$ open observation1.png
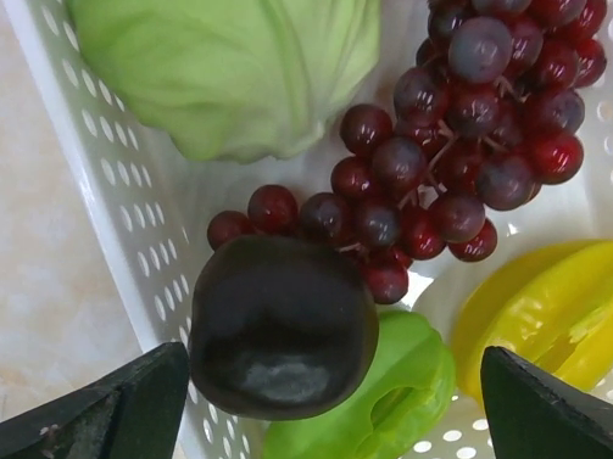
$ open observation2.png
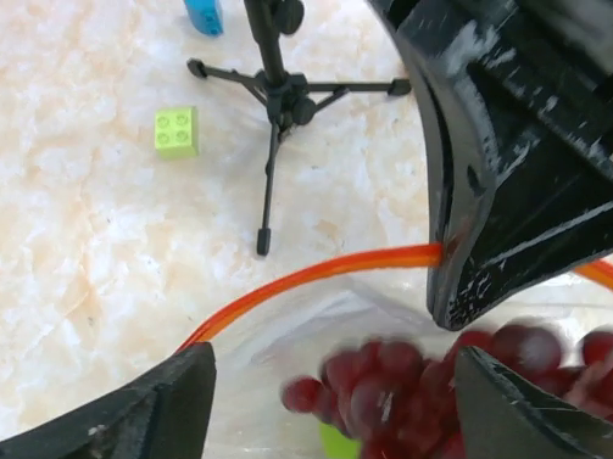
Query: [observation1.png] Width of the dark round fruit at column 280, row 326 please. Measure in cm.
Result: Just about 5.9 centimeters.
